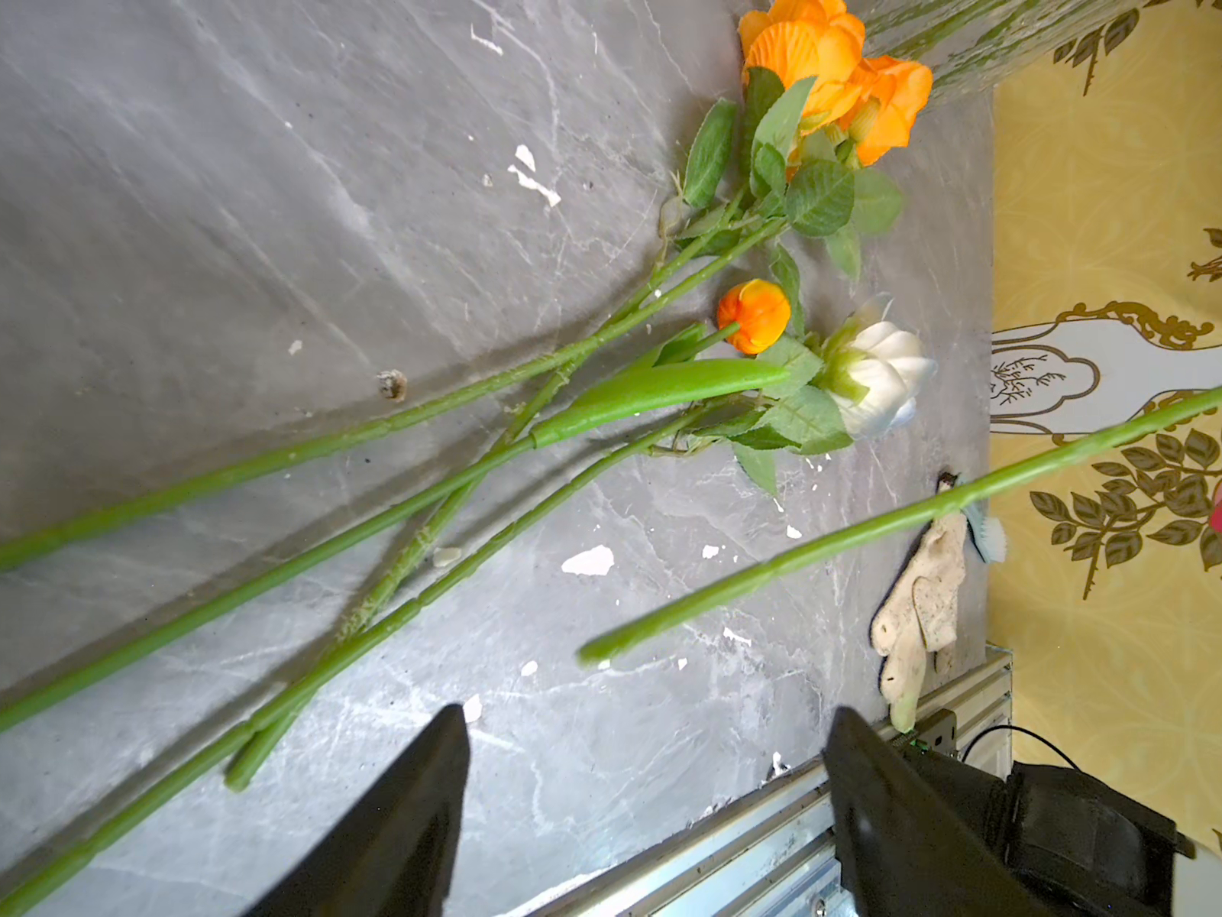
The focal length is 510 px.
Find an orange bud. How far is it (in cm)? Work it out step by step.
Location: (756, 314)
Endpoints: (735, 287), (773, 344)
Size in pixels = √((773 − 735)² + (344 − 287)²) = 69 px
Real size ≈ 3.4 cm
Depth = focal length × real size / size in pixels = 510 × 3.4 / 69 = 25.1 cm
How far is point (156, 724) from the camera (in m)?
0.134
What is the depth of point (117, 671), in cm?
12.9
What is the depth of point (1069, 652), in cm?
58.1
